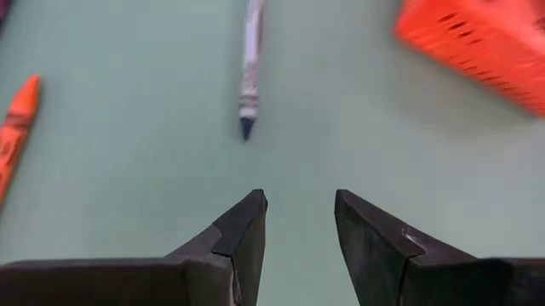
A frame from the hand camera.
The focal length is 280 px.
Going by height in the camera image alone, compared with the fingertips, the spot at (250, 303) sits lower.
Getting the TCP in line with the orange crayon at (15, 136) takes 119 millimetres left and 24 millimetres up.
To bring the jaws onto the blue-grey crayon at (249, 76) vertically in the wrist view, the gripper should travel 45 millimetres up.
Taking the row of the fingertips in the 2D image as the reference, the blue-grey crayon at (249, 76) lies above it.
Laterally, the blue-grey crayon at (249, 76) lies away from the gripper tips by 23 millimetres left.
